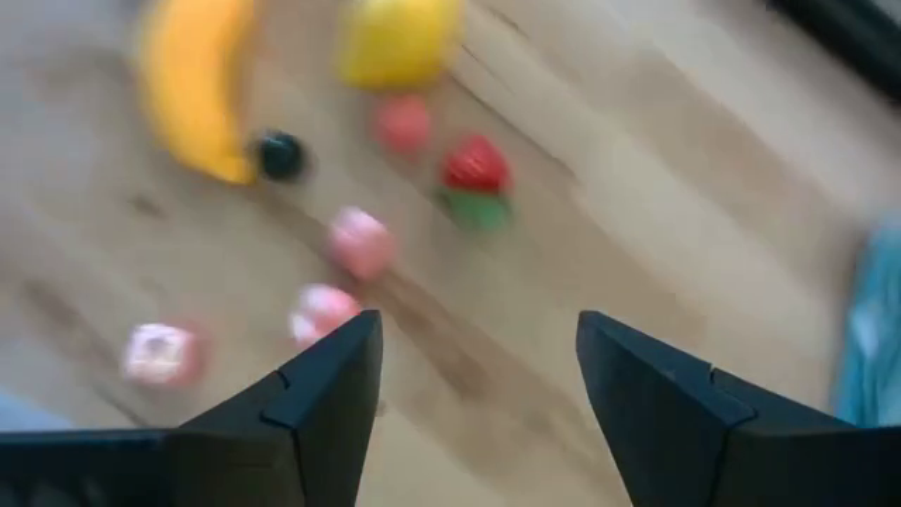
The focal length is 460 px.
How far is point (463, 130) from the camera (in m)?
0.224
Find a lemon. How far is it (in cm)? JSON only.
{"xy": [399, 37], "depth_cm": 19.4}
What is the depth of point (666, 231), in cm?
22.3
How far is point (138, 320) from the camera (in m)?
0.223
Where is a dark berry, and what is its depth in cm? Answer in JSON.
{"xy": [279, 155], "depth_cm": 20.6}
